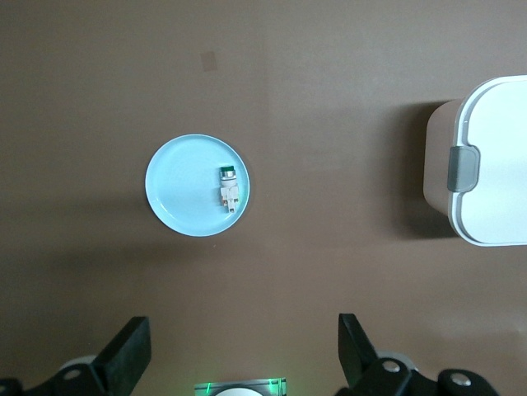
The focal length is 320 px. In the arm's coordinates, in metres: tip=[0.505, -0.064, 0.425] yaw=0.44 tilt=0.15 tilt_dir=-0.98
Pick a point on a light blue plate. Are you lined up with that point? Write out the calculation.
Light blue plate: at (182, 183)
Spot straight below the gripper: (254, 180)
Offset right in the image ≈ -0.132 m
Offset up in the image ≈ -0.001 m
Image right, in the arm's axes = (cos(yaw), sin(yaw)) = (cos(0.44), sin(0.44)) = (0.905, 0.426)
Image up, in the arm's axes = (-sin(yaw), cos(yaw)) = (-0.426, 0.905)
Move = offset right × image right + offset up × image up = -0.132 × (0.905, 0.426) + (-0.001) × (-0.426, 0.905) = (-0.119, -0.057) m
Target = tip + move = (0.505, -0.064) + (-0.119, -0.057) = (0.386, -0.121) m
Length of the move = √((-0.119)² + (-0.057)²) = 0.132 m
Lined up (within 0.02 m)? 0.132 ≥ 0.02, so no
